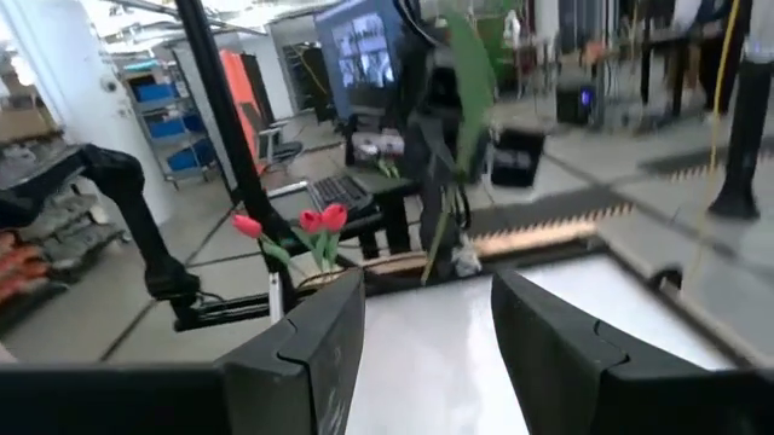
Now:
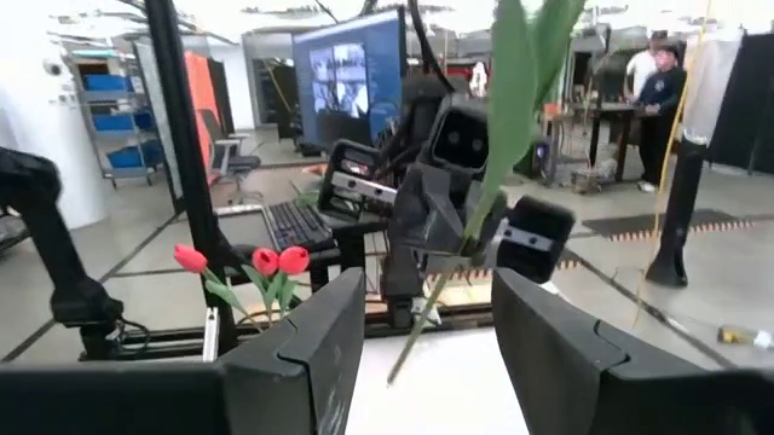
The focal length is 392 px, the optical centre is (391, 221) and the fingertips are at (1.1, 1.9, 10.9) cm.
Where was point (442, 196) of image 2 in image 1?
[438, 140]
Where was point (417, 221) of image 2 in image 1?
[423, 164]
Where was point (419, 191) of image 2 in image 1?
[421, 140]
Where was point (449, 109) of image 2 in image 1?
[433, 63]
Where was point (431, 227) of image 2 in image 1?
[433, 167]
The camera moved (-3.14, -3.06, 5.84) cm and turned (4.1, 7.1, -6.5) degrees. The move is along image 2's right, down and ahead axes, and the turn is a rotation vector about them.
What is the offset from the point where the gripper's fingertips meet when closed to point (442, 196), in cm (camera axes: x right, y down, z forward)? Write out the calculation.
Match in image 1: (438, 140)
Lens distortion: small
With the camera's turn undone = (438, 140) rotated by (-4.1, -7.1, 6.5) degrees = (396, 172)
Parallax in x = 396 - 442 = -46 px
Pixels from centre = 396 - 391 = 5 px
Depth = (focal length * move right - pixels from centre * move ahead) / parallax = (392 * (-3.14) - 5 * 5.84) / (-46) = (-1230.88 - 29.2) / (-46) = -1260.08 / (-46) = 27.4 cm
Right of the camera = (x - centre x) * depth / focal length = (442 - 391) * 27.4 / 392 = 3.6 cm
Down from the camera = (y - centre y) * depth / focal length = (196 - 221) * 27.4 / 392 = -1.7 cm
From the fingertips = (right, down, depth) - fingertips = (3.6, -1.7, 27.4) - (1.1, 1.9, 10.9) = (2.5, -3.6, 16.5) cm
Between the fingers? no
